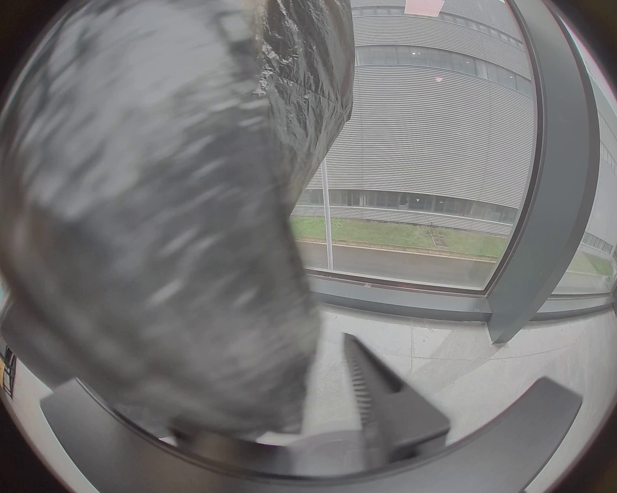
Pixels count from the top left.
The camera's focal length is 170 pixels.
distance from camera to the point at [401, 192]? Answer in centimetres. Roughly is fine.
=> 37
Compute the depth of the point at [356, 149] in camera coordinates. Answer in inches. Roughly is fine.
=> 14
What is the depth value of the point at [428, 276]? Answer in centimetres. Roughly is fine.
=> 45
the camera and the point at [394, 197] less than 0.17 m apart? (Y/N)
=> N
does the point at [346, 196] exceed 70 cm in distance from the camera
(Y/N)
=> N
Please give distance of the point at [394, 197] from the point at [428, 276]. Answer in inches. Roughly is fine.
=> 11
